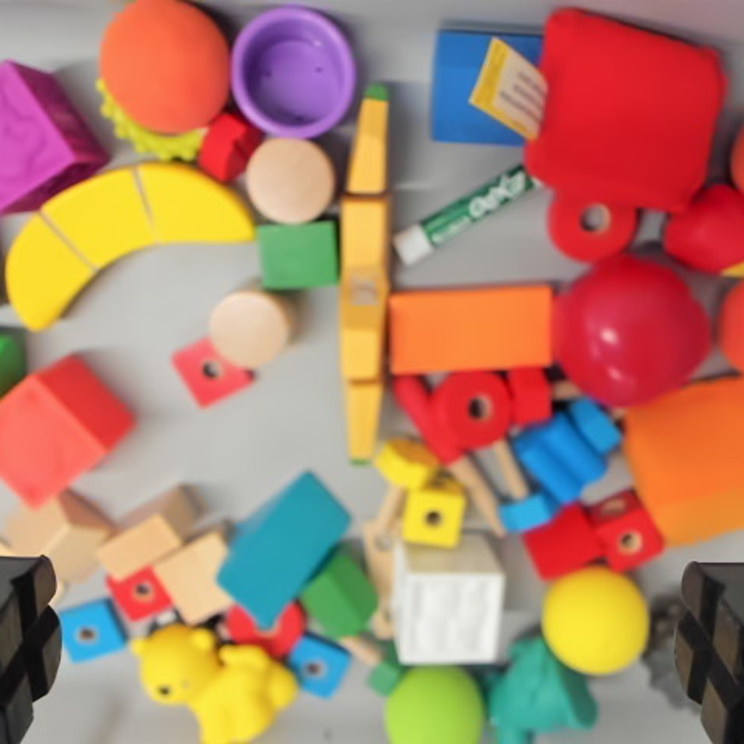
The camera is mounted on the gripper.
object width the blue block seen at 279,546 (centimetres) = 5.1
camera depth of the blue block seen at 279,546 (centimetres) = 45.7
